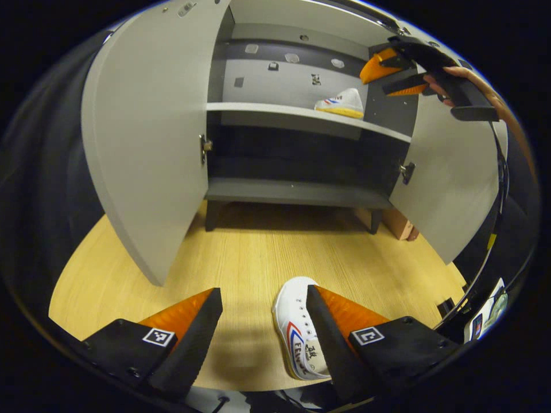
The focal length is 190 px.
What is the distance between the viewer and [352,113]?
33.3 centimetres

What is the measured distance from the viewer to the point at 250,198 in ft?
1.223

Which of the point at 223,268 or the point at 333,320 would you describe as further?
the point at 223,268

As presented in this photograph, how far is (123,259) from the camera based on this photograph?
284mm

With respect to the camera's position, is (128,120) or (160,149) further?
(160,149)

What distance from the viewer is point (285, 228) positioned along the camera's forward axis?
18.25 inches

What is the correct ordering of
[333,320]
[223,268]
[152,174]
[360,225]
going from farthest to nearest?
[360,225]
[223,268]
[152,174]
[333,320]

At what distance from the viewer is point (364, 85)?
1.417 ft

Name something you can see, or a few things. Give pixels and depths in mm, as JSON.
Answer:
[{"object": "wooden floor", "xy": [251, 252], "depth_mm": 378}, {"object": "shoe cabinet", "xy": [297, 192], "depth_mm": 403}, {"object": "white shoe", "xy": [299, 338], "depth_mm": 177}]

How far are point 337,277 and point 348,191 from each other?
239mm

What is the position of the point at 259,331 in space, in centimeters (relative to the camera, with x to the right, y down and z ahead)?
(-2.0, 22.2, 22.4)

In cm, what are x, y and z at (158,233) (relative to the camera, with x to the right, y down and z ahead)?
(-12.9, 3.4, 17.1)

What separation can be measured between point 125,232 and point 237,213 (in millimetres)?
382

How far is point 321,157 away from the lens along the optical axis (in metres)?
0.631

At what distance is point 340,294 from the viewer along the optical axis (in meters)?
0.302

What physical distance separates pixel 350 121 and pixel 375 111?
273 millimetres

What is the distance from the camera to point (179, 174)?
0.221m

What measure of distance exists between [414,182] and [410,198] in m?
0.043
